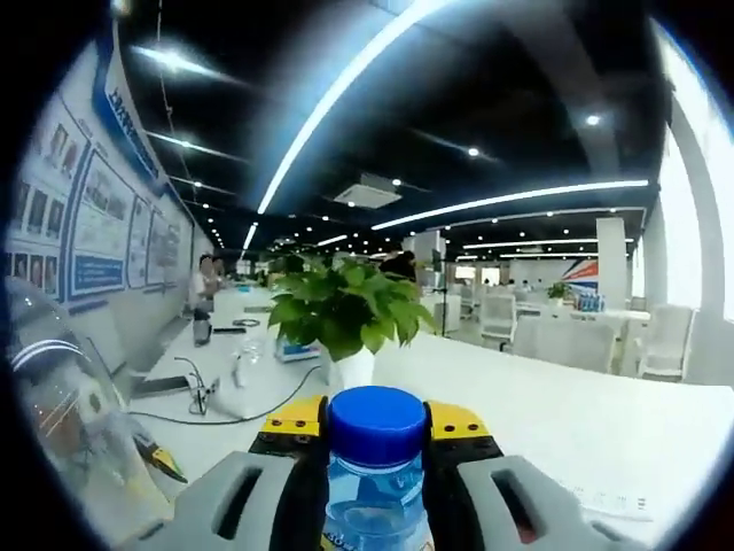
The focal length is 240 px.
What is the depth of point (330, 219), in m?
5.21
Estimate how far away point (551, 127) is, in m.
1.79
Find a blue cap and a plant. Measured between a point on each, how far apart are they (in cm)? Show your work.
Blue cap: pixel (375, 421), depth ≈ 7.6 cm
Plant: pixel (348, 307), depth ≈ 46.8 cm
Difference in the image plane ≈ 5.5 cm
Depth difference = 46.8 - 7.6 = 39.2 cm
Total distance = √(difference in the image plane² + depth difference²) = √(5.5² + 39.2²) = 39.6 cm
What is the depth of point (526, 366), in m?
0.68
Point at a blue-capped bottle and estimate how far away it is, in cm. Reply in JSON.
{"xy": [383, 444], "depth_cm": 7.1}
